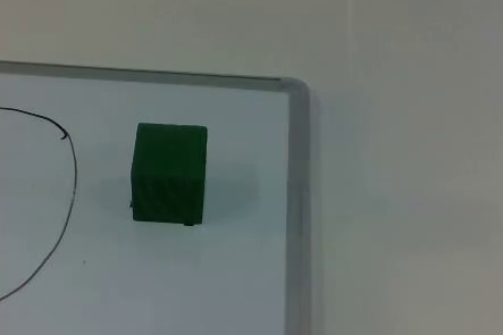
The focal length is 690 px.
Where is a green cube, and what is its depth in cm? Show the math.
Position in the image: (169, 175)
Opposite edges: (166, 222), (170, 125)
Size in the image = √((170 − 166)² + (222 − 125)²) = 97 px
Actual size ≈ 6.7 cm
Distance from the camera = focal length × actual size / size in the image = 690 × 6.7 / 97 = 47.7 cm
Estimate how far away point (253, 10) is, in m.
0.671
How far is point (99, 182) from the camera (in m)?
0.514
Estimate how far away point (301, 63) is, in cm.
61.4
